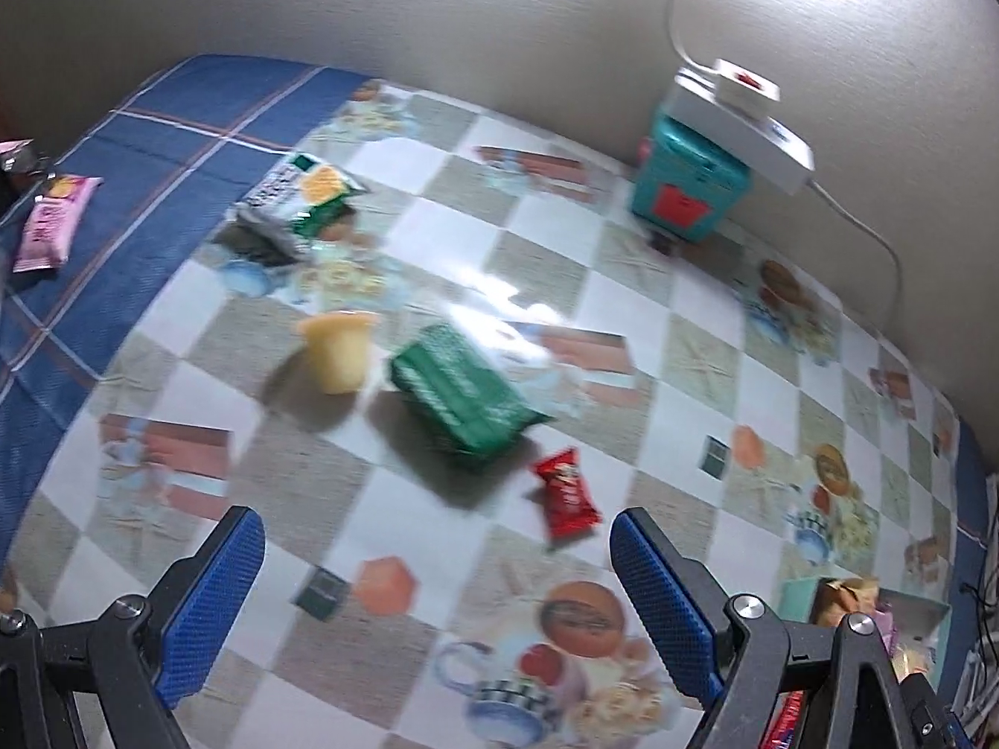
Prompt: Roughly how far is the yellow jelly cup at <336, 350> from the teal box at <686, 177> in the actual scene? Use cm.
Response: about 27.0 centimetres

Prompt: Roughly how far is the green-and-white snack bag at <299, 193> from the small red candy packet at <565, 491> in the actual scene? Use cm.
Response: about 24.0 centimetres

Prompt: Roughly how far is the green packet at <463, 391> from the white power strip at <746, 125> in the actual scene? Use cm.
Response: about 26.7 centimetres

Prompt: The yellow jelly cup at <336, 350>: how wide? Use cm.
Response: about 3.6 centimetres

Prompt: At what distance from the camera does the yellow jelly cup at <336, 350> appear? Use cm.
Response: about 22.2 centimetres

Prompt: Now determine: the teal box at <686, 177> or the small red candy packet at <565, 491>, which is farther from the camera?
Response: the teal box

